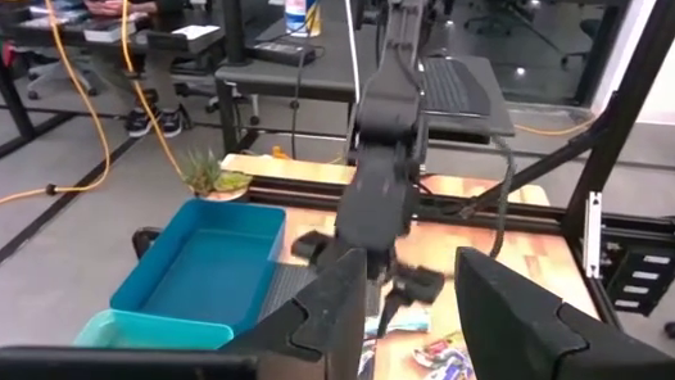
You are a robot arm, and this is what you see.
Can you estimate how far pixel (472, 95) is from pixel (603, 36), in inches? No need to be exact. It's about 123 in.
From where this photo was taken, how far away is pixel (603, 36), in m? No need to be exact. 3.45 m or so.
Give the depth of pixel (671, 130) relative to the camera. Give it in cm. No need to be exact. Depth: 314 cm.
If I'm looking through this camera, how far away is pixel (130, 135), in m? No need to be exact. About 2.85 m from the camera.
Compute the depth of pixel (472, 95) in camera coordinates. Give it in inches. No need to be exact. Maybe 48 in.
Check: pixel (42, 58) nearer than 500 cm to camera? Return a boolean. true
